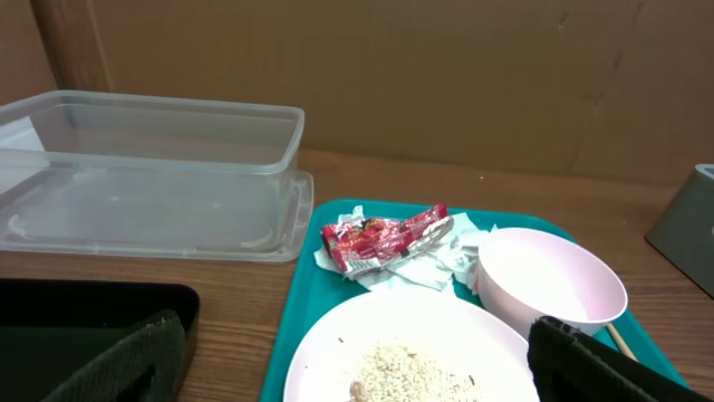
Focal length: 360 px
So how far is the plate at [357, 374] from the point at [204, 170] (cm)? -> 20.7 centimeters
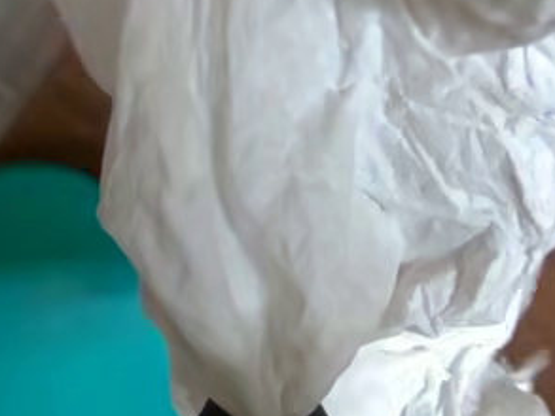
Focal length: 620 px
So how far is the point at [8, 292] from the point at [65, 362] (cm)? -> 4.2 centimeters
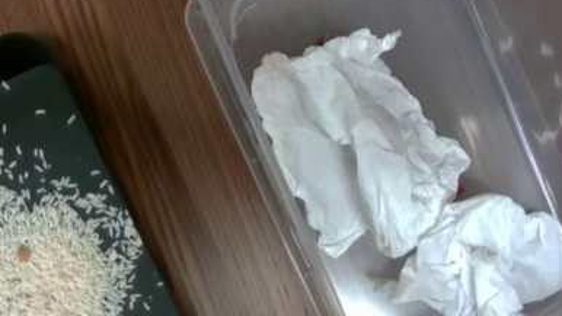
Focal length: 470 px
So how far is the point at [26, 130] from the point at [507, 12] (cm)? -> 33.0 centimeters
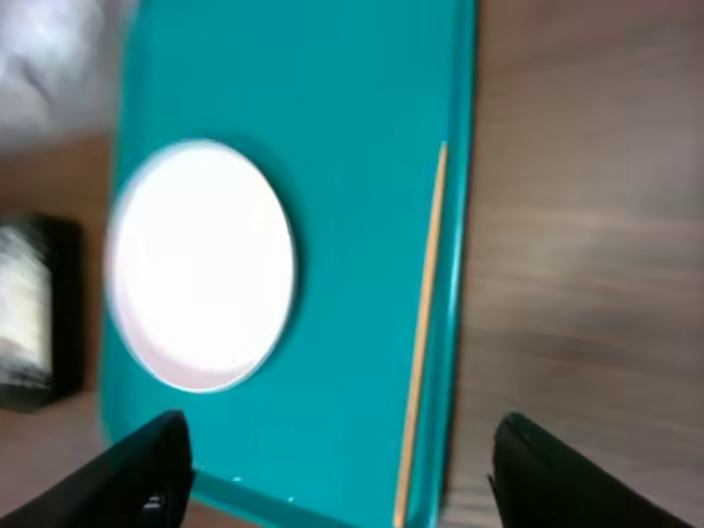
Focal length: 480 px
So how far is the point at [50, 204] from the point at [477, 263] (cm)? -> 42.6 centimeters
